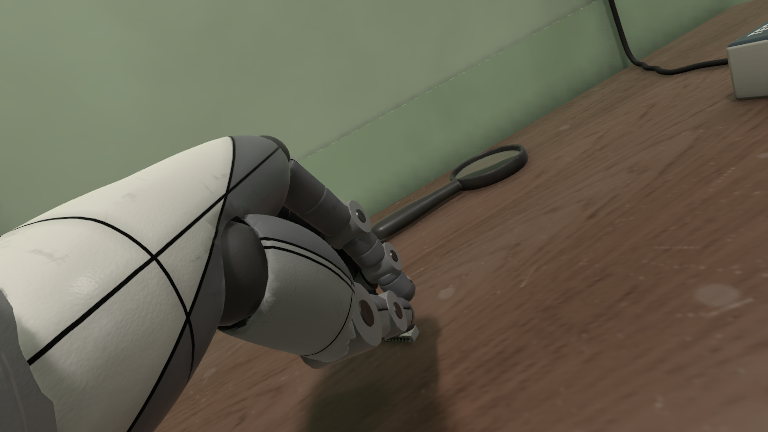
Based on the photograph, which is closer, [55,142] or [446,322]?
[446,322]

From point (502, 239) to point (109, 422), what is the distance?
253 millimetres

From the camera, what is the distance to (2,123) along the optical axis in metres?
0.36

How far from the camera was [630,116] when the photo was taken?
365 millimetres

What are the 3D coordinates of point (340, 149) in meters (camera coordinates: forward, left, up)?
(0.452, 0.052, 0.080)

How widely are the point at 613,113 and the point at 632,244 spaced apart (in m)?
0.25

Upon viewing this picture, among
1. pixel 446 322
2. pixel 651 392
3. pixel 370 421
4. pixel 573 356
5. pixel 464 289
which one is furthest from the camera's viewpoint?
pixel 464 289

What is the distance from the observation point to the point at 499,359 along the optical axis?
0.581ft

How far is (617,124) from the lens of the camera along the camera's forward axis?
362 mm

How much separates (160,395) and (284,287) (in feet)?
0.10

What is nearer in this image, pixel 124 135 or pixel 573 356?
pixel 573 356

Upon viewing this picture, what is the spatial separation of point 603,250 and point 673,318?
61 millimetres

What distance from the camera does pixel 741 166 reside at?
219 mm

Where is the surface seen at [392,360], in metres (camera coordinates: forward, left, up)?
(0.212, -0.005, -0.081)

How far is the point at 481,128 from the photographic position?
495 mm

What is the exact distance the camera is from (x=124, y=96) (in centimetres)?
38.7

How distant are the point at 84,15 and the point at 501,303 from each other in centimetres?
45.9

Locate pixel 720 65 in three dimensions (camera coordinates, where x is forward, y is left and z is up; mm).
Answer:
(368, -329, 147)

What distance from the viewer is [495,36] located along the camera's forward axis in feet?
1.57

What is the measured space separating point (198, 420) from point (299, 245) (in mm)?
228

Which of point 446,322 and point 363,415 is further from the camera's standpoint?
point 446,322

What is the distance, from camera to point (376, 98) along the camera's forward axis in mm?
455

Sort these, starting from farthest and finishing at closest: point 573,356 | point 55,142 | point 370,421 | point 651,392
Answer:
point 55,142, point 370,421, point 573,356, point 651,392
